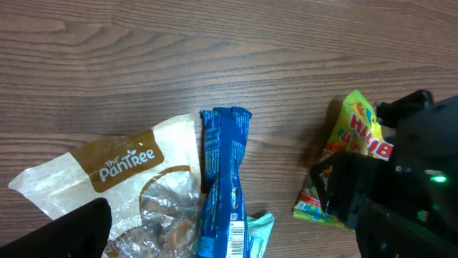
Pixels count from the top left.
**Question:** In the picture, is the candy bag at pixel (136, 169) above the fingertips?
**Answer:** yes

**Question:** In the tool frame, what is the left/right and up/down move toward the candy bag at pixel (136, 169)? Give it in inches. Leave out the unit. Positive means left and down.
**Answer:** [+3.6, +2.4]

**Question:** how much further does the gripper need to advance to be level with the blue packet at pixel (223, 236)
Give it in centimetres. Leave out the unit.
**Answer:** 7.6

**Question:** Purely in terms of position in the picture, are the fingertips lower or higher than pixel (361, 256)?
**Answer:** higher

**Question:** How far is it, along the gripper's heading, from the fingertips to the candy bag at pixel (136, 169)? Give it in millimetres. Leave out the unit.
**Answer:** 115

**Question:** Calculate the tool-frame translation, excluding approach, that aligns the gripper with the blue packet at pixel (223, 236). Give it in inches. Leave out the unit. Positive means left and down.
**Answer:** [+0.2, +4.3]

